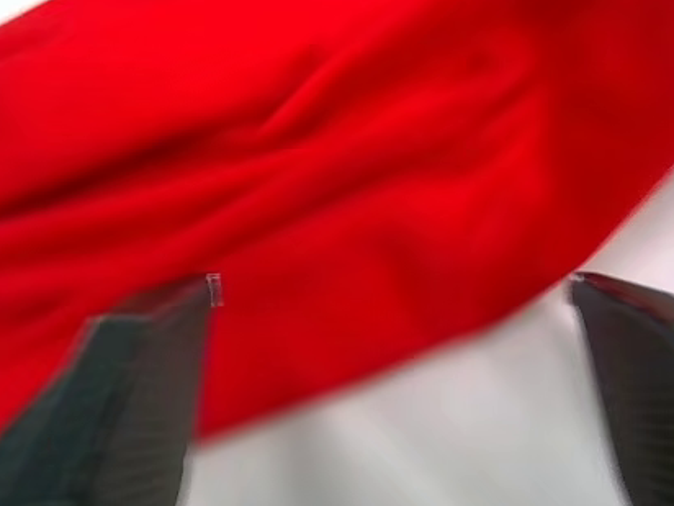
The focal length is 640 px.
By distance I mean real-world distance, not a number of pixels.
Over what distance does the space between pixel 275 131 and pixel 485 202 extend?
4.9 cm

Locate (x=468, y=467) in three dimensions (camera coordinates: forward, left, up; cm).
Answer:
(10.8, -2.2, -3.6)

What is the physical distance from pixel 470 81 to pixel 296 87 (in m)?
0.039

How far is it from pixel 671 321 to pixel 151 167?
0.390ft

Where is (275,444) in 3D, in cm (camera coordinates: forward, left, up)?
(12.2, 1.1, -3.6)

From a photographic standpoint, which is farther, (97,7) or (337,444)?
(97,7)

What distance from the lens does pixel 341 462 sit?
11.6 centimetres

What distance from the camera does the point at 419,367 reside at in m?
0.120

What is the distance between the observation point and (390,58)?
13.5 cm

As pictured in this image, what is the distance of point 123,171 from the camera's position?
0.509 feet

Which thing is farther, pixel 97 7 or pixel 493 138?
pixel 97 7

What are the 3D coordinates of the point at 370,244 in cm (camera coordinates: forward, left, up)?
(12.8, -0.7, 0.2)

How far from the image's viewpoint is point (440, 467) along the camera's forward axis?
4.32 inches

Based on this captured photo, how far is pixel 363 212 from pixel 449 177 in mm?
19

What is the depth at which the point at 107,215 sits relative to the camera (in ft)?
0.497

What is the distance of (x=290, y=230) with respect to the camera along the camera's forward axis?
13.6 centimetres

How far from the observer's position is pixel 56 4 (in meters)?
0.193

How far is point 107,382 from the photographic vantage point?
67 millimetres

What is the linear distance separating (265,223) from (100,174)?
48mm

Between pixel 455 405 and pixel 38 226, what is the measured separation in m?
0.108
